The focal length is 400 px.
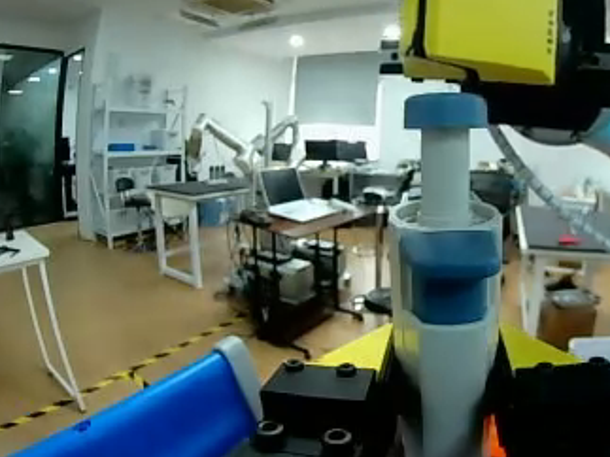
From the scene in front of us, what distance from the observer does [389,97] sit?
213.73 inches

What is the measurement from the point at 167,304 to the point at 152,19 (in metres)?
3.514

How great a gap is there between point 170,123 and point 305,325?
11.356ft

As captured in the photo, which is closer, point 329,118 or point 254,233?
point 254,233

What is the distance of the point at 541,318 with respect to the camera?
205.2 cm

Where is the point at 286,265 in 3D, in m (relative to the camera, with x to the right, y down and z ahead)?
(-0.139, 0.256, 2.823)

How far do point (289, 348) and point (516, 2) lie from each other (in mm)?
2336

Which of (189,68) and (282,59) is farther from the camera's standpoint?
(282,59)

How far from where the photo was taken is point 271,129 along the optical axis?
325.0 cm

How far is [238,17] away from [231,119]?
1538 millimetres

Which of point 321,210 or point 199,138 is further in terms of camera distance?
point 199,138

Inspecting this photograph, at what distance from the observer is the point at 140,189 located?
4.363 metres

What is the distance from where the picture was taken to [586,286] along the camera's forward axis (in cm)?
241.2

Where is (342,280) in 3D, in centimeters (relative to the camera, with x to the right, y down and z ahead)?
(29.8, 42.3, 326.6)

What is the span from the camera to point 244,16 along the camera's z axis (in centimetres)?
431.3

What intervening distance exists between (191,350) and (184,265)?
1.569 meters

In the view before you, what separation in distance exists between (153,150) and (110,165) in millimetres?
642

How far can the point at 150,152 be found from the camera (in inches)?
176.04

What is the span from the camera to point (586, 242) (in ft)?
4.975

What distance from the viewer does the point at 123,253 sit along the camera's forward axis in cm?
392.9

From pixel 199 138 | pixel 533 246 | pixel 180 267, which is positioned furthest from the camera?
pixel 180 267

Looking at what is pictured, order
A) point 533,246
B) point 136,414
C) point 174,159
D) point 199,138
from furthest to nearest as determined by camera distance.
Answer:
point 174,159
point 199,138
point 533,246
point 136,414

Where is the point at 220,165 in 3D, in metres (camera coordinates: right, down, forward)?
(-0.842, -0.575, 3.808)
